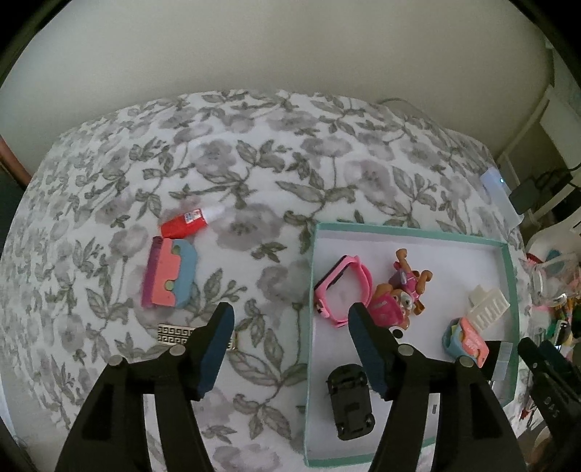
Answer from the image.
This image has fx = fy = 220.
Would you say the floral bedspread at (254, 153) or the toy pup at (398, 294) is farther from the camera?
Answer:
The floral bedspread is the farther one.
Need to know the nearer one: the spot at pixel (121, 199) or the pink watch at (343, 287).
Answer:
Closer: the pink watch at (343, 287)
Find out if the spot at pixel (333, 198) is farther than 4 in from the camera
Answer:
Yes.
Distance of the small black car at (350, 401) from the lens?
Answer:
Looks like 6.0 in.
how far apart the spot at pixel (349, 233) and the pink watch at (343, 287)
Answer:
About 2.2 in apart.
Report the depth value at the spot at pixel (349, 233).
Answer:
It's roughly 8.7 in from the lens.
